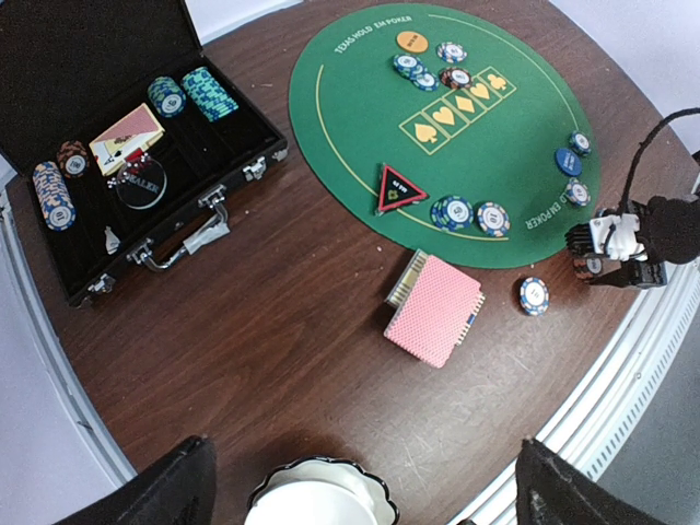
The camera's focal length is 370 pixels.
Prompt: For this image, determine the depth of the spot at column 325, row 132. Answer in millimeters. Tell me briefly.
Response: I'd say 429 millimetres.

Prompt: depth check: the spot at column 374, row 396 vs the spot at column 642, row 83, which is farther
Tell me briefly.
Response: I think the spot at column 642, row 83.

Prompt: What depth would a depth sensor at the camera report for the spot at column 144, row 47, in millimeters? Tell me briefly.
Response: It's about 351 millimetres away.

